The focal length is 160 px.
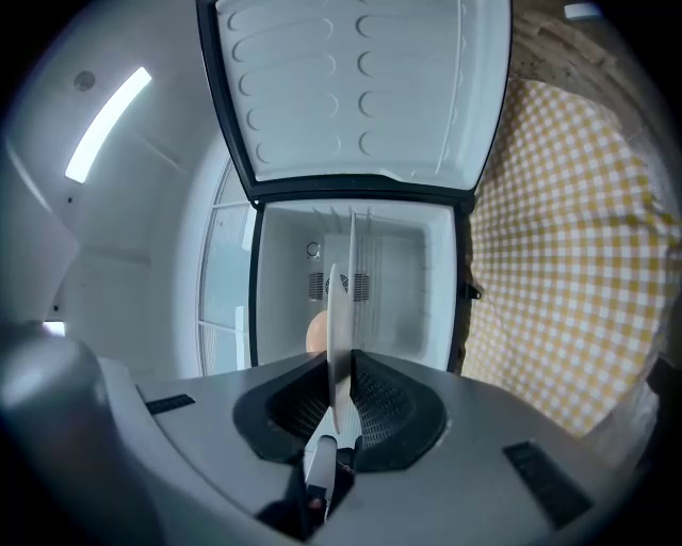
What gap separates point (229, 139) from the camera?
7.74 inches

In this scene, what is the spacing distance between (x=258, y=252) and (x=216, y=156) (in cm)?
207.0

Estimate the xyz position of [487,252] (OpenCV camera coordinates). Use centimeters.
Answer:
(27.5, -3.9, 24.3)

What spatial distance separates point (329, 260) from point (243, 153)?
37.1 cm

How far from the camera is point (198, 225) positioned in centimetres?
125.4

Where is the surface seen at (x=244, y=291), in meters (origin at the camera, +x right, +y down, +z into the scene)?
(-0.756, 0.148, 1.144)

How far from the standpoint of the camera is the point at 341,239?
0.517m

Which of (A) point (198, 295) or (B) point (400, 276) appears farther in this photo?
(A) point (198, 295)

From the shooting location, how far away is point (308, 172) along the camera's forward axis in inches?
9.92

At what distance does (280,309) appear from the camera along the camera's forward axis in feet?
1.317

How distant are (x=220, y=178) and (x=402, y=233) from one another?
184.8cm

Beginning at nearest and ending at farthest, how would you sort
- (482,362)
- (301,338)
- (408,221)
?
(482,362) < (408,221) < (301,338)

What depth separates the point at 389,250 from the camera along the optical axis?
50.4 cm

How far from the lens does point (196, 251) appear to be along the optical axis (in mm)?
1226

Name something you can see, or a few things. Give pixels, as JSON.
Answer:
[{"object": "plate", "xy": [339, 300]}, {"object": "egg", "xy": [317, 334]}]

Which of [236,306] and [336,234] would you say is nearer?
[336,234]

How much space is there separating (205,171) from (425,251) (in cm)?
229.5

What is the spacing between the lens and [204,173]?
133.1cm
